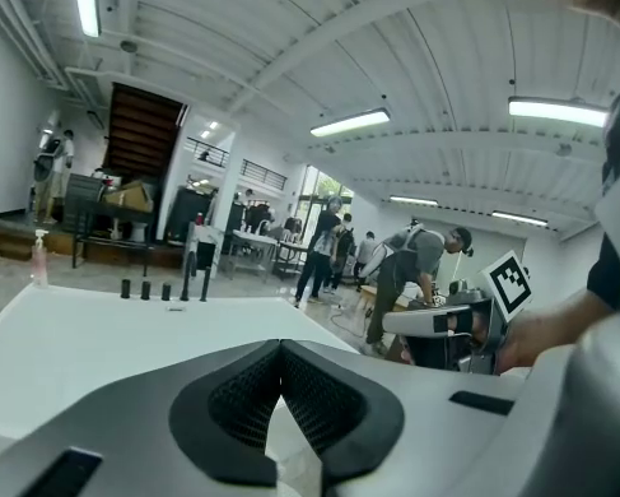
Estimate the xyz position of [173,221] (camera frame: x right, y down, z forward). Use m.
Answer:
(-2.276, -0.466, 2.750)

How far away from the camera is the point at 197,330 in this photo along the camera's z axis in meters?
0.742

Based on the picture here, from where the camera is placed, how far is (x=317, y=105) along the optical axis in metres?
2.492

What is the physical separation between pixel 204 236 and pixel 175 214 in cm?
85.5

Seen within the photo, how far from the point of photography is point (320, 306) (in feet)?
10.424

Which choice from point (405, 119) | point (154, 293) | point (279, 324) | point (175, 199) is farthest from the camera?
point (175, 199)

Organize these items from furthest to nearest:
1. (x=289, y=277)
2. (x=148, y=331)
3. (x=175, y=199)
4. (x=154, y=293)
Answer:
(x=289, y=277) > (x=175, y=199) > (x=154, y=293) > (x=148, y=331)

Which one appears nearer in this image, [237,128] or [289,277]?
[237,128]

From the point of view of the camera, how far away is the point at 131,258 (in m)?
2.167

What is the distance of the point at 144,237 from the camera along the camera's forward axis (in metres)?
2.368

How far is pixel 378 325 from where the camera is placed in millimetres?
2013

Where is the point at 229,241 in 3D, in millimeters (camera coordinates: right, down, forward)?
(-1569, -137, 3582)

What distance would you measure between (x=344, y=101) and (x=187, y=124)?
2.688 metres

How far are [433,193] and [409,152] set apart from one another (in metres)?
1.728

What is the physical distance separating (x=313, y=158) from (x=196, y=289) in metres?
3.678

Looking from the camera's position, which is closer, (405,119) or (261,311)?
(261,311)

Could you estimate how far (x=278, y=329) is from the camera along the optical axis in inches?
39.67

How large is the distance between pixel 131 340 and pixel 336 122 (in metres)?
2.933

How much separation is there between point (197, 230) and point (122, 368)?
7.947ft

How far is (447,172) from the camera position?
3.381 m

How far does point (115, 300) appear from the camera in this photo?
62.4 centimetres

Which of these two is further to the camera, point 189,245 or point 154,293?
point 189,245

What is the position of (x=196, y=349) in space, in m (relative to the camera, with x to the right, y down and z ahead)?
(-0.437, 0.410, 0.636)
